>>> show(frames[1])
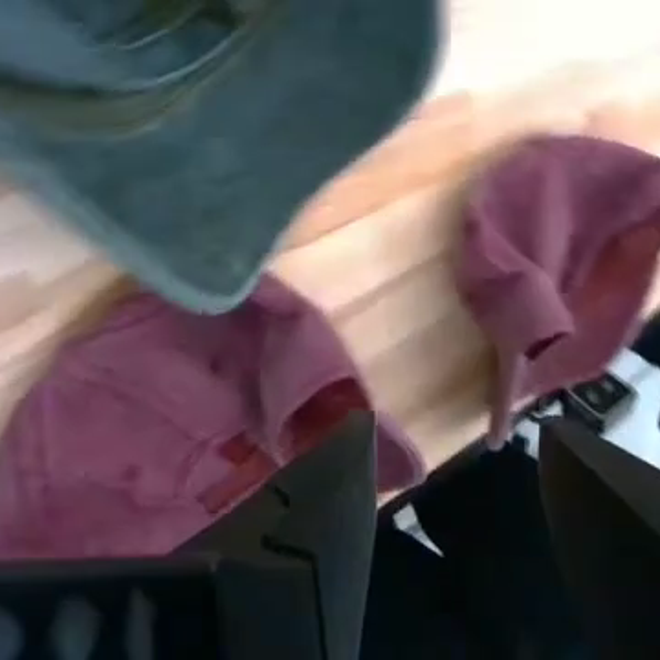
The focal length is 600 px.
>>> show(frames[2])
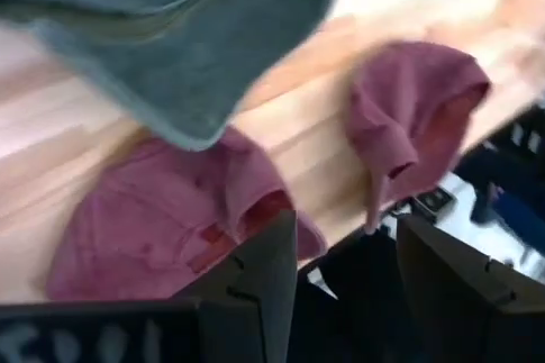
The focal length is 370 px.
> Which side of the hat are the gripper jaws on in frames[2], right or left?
left
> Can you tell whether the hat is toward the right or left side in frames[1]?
right
